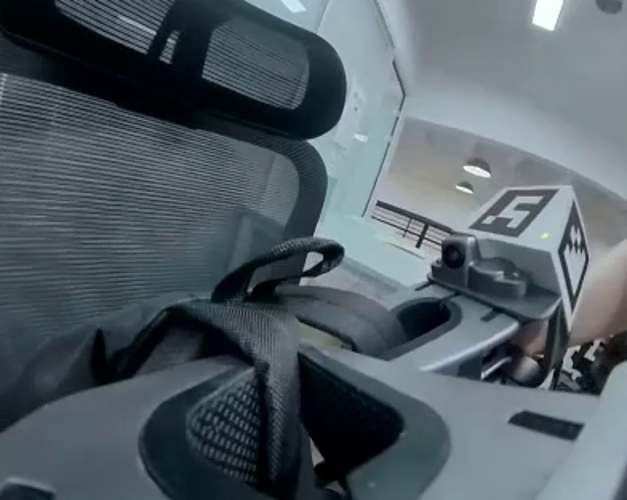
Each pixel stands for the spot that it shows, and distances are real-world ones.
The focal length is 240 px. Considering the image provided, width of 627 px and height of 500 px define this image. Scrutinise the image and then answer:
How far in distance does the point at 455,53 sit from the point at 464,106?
709 mm

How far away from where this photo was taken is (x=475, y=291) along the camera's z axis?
0.489 ft

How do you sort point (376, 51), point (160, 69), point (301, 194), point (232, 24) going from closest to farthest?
point (160, 69), point (232, 24), point (301, 194), point (376, 51)

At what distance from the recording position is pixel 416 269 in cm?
96.6

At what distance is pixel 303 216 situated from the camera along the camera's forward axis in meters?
0.38

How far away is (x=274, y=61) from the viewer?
22.8cm

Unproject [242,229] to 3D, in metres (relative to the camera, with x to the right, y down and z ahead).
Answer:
(-0.102, -0.030, 0.335)

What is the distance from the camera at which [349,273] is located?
823mm

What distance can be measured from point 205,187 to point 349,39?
150.1 centimetres

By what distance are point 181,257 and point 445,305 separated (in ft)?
0.94

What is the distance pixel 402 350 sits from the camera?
0.12 m

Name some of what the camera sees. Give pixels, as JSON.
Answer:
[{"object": "mesh backrest", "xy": [96, 210]}]

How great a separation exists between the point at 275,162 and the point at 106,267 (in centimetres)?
26.4

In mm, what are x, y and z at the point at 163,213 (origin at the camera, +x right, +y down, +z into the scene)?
(-173, -41, 247)

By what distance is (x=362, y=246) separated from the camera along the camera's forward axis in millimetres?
1025

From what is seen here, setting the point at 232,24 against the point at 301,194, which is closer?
the point at 232,24

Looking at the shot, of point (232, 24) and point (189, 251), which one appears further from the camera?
point (189, 251)

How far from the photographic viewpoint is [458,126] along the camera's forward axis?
2348 millimetres
